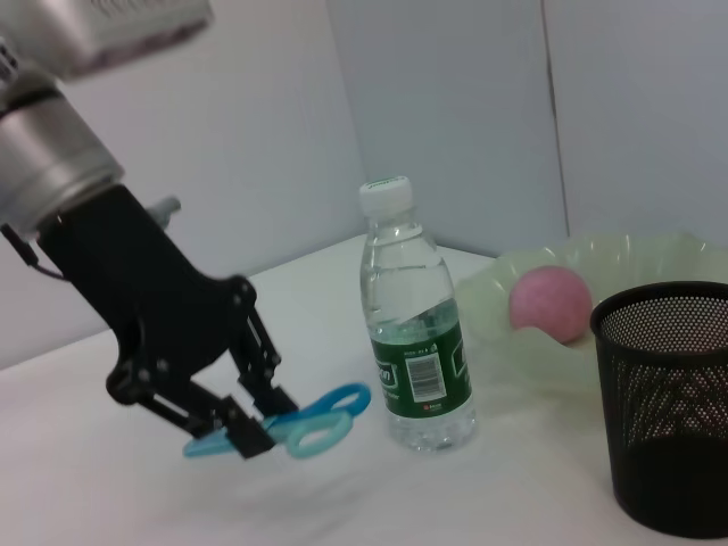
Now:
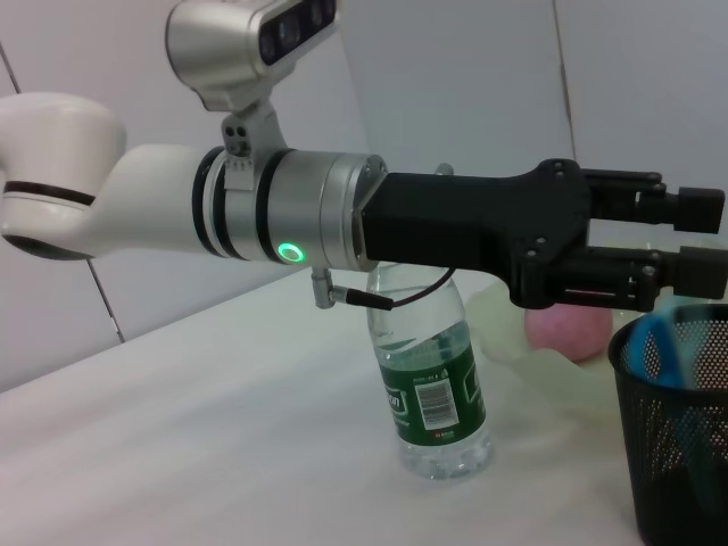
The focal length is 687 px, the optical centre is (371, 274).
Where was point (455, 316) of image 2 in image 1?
[444, 293]
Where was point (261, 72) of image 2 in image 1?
moved
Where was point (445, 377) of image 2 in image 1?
[434, 351]
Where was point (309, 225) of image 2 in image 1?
moved
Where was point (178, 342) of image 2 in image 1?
hidden
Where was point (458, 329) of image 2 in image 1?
[447, 306]
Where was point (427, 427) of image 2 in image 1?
[416, 399]
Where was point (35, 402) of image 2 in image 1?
[24, 382]
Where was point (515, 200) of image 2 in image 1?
moved
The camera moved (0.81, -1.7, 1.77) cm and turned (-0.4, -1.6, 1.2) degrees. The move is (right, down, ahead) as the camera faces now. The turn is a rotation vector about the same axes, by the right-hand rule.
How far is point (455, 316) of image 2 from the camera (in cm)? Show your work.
Same point in image 1: (444, 293)
Lens distortion: small
Without the rotation = (444, 293) rotated by (0.4, 1.6, -1.2) degrees = (464, 287)
Parallax in y = 287 − 316 = -29 px
Pixels from centre = 287 − 274 = 13 px
Depth = (focal length × move down − pixels from centre × move ahead) ÷ parallax = (687 × (-1.7) − 13 × 1.77) ÷ (-29) = (-1167.9 − 23.01) ÷ (-29) = -1190.91 ÷ (-29) = 41.1 cm
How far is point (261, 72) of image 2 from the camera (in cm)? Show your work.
Same point in image 1: it moved, so can't triangulate
Depth by eye ≈ 29.2 cm
